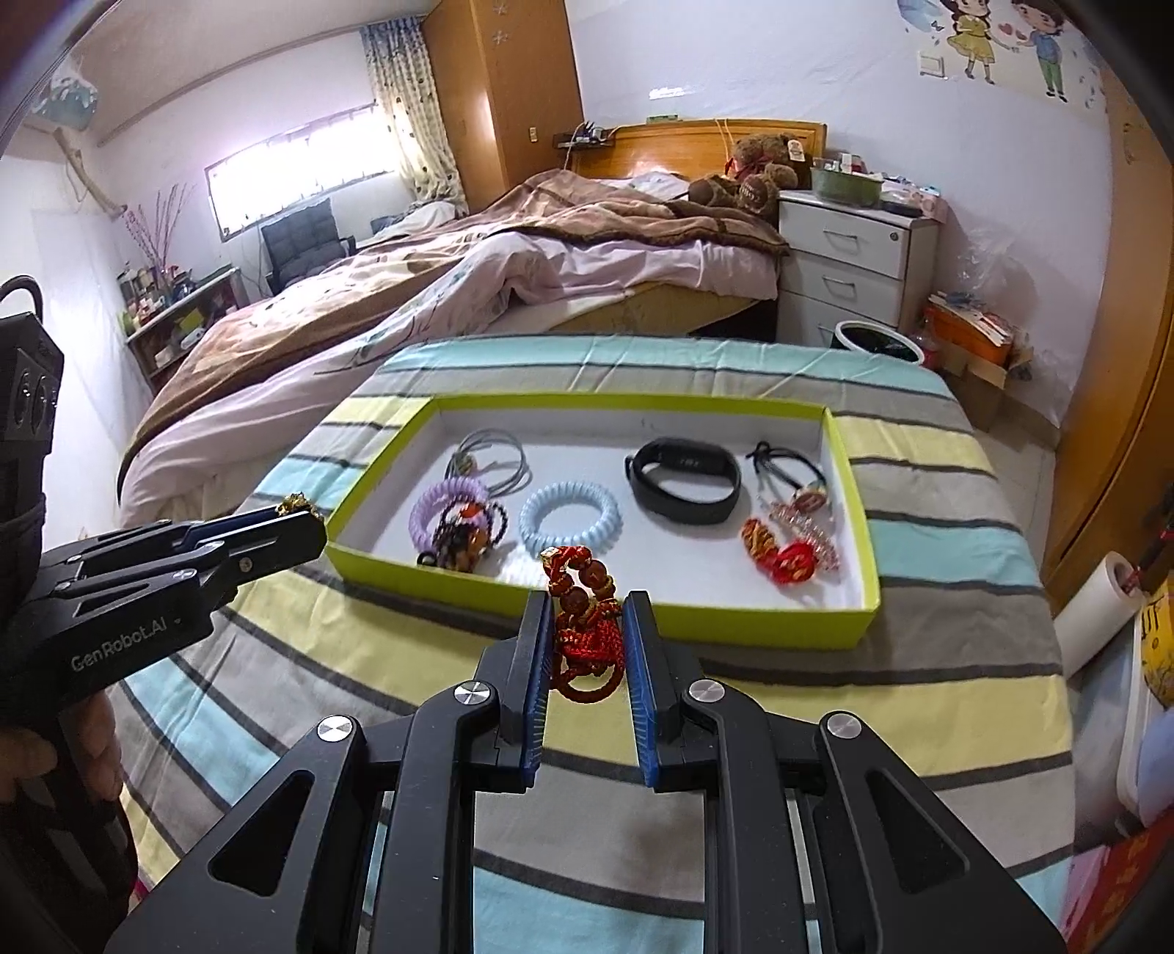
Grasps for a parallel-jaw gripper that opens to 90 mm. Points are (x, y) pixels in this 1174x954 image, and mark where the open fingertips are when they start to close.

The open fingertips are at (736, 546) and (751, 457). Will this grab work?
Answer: No

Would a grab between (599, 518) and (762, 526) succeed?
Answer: No

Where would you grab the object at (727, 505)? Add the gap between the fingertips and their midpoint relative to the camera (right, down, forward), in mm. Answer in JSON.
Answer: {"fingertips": [[608, 480], [758, 487]], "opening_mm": 88, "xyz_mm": [57, -5, 255]}

